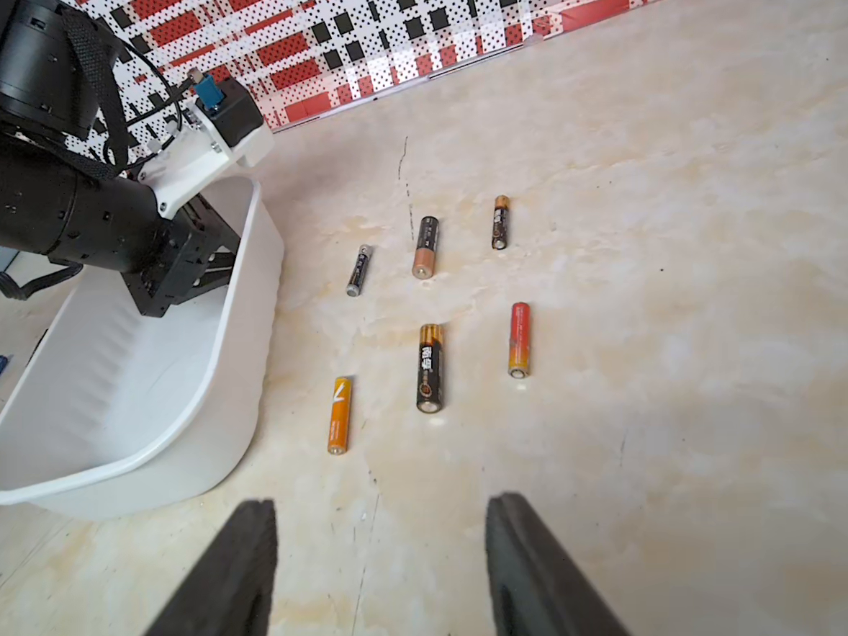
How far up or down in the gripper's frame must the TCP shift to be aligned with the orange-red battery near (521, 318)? Down: 0.063 m
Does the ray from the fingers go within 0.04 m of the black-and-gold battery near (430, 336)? No
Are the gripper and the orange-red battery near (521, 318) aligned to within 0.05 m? No
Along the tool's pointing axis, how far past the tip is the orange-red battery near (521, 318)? 0.172 m
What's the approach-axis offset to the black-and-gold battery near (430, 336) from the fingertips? 0.179 m
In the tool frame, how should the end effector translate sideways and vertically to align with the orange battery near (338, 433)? Left: 0.022 m, then down: 0.114 m
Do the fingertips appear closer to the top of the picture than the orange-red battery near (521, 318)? No
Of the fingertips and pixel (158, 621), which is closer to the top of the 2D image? The fingertips
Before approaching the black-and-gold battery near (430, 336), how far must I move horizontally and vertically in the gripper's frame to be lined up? Right: 0.032 m, then down: 0.080 m
